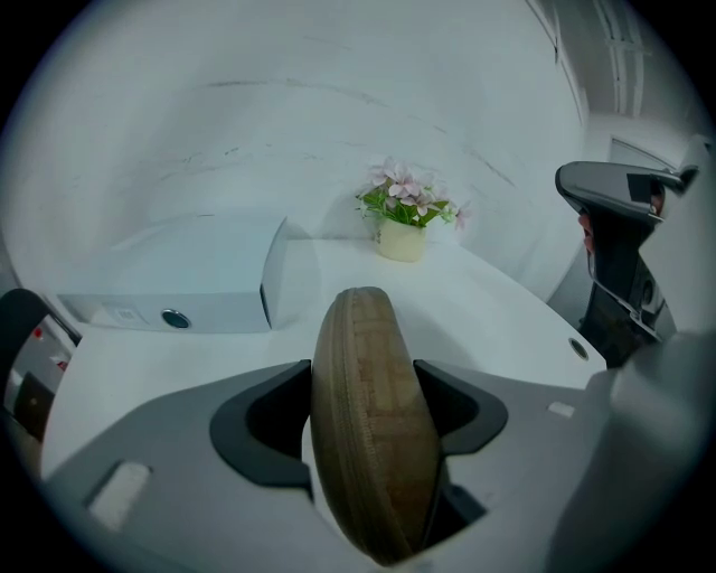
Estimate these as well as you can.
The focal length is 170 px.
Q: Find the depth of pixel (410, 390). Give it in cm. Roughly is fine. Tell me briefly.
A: It's about 7 cm away.
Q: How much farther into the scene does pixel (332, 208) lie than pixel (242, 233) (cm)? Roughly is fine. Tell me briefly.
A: It's 16 cm deeper.
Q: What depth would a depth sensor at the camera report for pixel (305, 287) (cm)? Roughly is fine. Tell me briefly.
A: Maybe 23 cm.
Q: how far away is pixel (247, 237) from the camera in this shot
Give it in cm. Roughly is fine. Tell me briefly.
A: It's roughly 18 cm from the lens.
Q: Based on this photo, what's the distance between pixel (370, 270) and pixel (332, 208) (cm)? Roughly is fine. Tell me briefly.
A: Roughly 17 cm.
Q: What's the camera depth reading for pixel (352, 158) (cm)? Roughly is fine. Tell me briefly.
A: Around 29 cm.
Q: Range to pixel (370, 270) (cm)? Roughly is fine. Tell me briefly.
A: It's roughly 30 cm from the lens.
